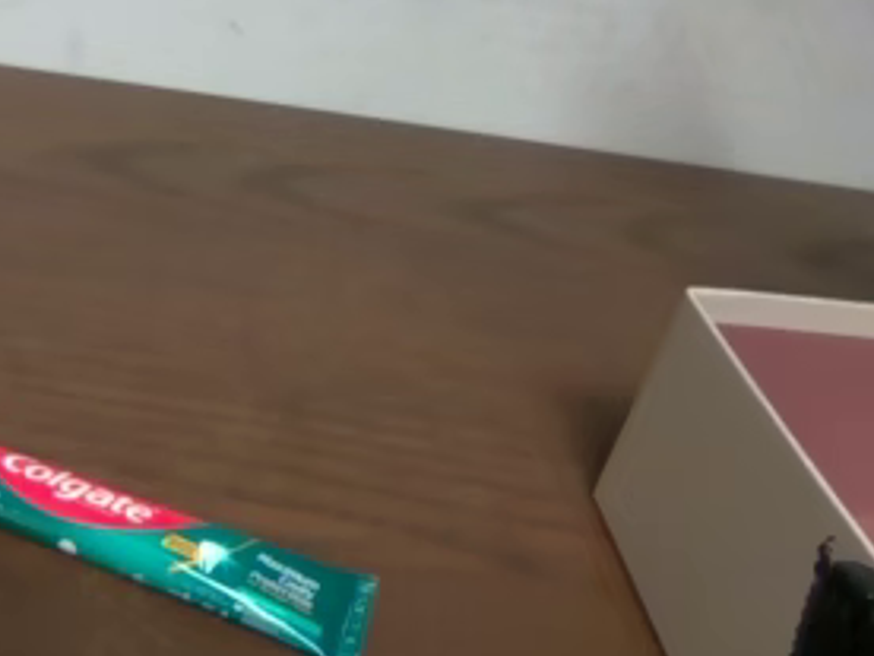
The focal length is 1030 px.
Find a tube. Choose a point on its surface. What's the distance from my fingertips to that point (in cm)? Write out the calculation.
Where the fingertips would meet: pixel (276, 623), depth ≈ 9.5 cm
Tube: pixel (296, 600), depth ≈ 29.6 cm
Ahead = object depth − fingertip depth = 29.6 − 9.5 = 20.1 cm
Right of the fingertips ≈ 0.3 cm
Down from the fingertips ≈ 6.5 cm
Straight-line distance = √(ahead² + right² + down²) = √(20.1² + 0.3² + 6.5²) = 21.1 cm
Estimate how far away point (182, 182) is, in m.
0.514
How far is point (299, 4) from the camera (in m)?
0.582
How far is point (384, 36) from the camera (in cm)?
59.6
